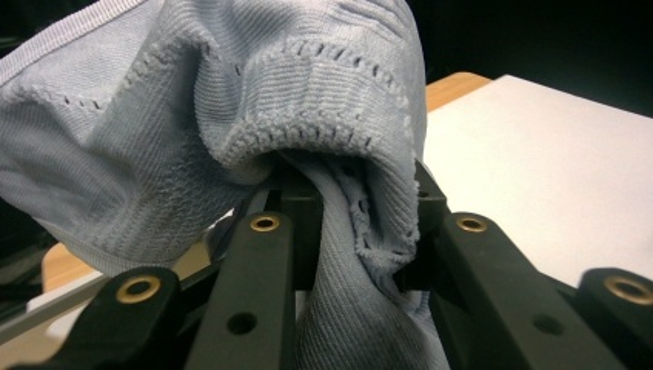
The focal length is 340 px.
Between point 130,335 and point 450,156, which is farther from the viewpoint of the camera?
point 450,156

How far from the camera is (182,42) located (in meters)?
0.086

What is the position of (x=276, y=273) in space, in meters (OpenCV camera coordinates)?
(-0.009, 0.016, 0.061)

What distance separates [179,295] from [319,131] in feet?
0.147

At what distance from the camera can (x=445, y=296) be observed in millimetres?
78

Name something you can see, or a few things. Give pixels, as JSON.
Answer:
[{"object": "cloth", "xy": [233, 116]}]

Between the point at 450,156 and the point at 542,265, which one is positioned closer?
the point at 542,265

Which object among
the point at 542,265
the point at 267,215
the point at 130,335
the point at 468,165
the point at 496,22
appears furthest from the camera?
the point at 496,22

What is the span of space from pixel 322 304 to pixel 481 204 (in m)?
0.362

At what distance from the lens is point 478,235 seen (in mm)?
74

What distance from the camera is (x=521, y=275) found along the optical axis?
0.062 m

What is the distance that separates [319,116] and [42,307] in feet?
0.840

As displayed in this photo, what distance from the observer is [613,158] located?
1.457 feet

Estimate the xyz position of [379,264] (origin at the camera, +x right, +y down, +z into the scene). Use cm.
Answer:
(1.3, 2.0, 8.3)

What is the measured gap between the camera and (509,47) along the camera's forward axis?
119.0 cm

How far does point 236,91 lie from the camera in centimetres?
9.0

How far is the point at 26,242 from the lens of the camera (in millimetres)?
1159

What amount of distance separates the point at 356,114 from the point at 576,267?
353 mm
